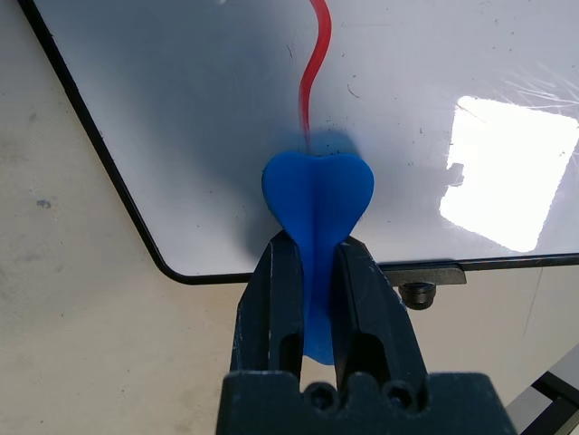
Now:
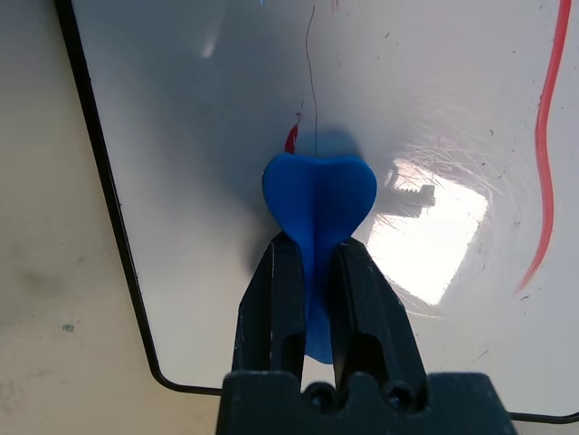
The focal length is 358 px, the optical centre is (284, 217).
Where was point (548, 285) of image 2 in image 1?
out of view
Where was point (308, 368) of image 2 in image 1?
hidden
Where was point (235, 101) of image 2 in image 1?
out of view
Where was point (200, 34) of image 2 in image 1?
out of view
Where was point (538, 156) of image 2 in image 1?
out of view
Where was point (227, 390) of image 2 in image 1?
on the gripper
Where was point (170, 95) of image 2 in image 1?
out of view
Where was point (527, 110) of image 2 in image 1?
out of view
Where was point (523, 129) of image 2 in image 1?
out of view
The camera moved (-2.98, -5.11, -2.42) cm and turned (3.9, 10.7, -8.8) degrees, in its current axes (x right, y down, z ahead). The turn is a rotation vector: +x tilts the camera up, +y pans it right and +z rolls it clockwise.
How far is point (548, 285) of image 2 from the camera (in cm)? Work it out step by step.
In image 1: out of view, so can't triangulate
Estimated depth ≈ 15.1 cm
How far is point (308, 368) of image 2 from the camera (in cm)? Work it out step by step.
In image 1: hidden, so can't triangulate
Estimated depth ≈ 16.4 cm
